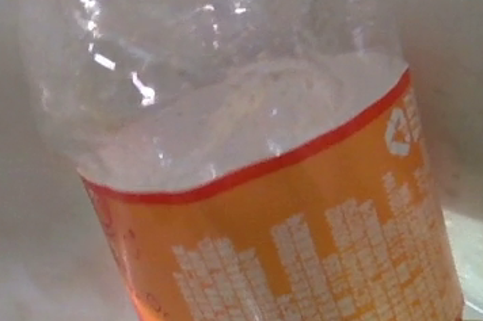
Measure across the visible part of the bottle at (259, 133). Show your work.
Physical span ≈ 5.2 cm
Edges: (81, 174), (413, 98)
Span in the image = √((413 − 81)² + (174 − 98)²) = 341 px
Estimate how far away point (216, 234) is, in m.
0.07
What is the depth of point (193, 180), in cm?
7.5
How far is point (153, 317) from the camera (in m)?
0.09
